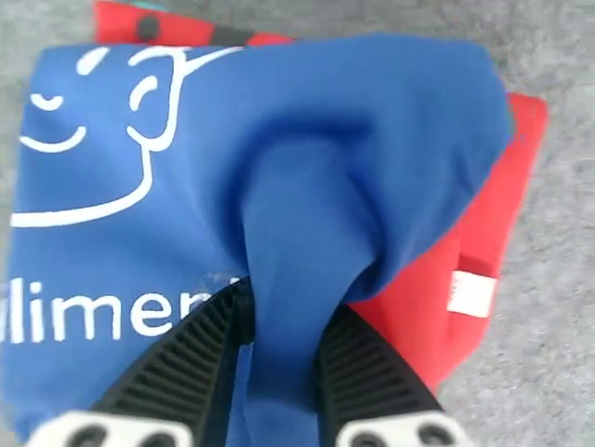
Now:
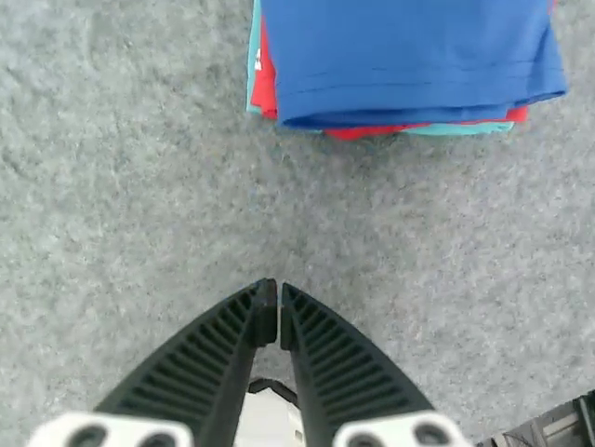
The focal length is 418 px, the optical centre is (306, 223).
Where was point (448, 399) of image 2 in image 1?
out of view
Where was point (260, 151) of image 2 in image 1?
hidden
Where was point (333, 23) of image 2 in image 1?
hidden
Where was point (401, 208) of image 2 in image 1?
out of view
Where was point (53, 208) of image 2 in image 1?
out of view
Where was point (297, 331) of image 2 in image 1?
on the gripper
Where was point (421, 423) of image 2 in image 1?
on the gripper
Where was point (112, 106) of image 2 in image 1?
out of view
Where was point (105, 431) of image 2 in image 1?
on the gripper
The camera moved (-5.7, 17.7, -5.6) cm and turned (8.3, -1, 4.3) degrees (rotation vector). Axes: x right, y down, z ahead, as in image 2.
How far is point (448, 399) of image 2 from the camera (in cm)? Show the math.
Same point in image 1: out of view, so can't triangulate
Depth by eye ≈ 25.6 cm
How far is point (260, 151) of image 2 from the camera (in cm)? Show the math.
Same point in image 1: hidden, so can't triangulate
Depth by eye ≈ 24.2 cm
